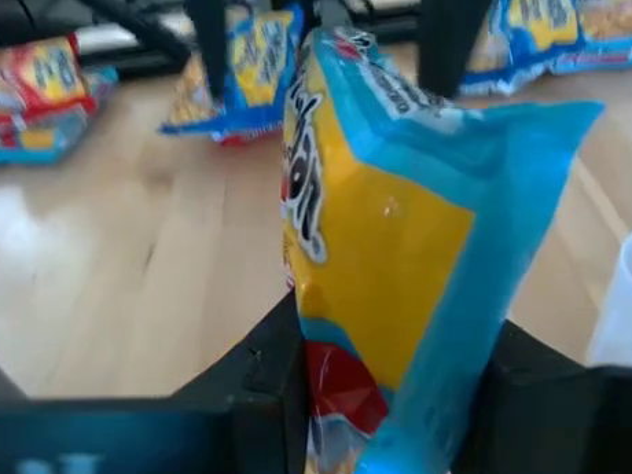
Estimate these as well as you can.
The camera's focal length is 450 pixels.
<question>Depth of pixel (x=135, y=55) from the viewer?
[A] 536 millimetres [B] 832 millimetres [C] 1292 millimetres [D] 345 millimetres</question>
<answer>[A] 536 millimetres</answer>
<question>Depth of the blue-edged noodle packet at (x=401, y=249) from the viewer?
[A] 101 millimetres [B] 61 millimetres [C] 36 millimetres</question>
<answer>[B] 61 millimetres</answer>
<question>Depth of pixel (x=351, y=426) from the viewer?
[A] 77 millimetres [B] 167 millimetres [C] 35 millimetres</question>
<answer>[A] 77 millimetres</answer>
<question>Depth of pixel (x=373, y=195) from the viewer?
[A] 15 millimetres [B] 60 millimetres [C] 30 millimetres [D] 122 millimetres</question>
<answer>[B] 60 millimetres</answer>
<question>Depth of pixel (x=274, y=110) from the viewer?
[A] 360 millimetres [B] 735 millimetres</question>
<answer>[A] 360 millimetres</answer>
<question>Depth of pixel (x=70, y=199) from the viewer?
[A] 392 millimetres [B] 826 millimetres</question>
<answer>[A] 392 millimetres</answer>
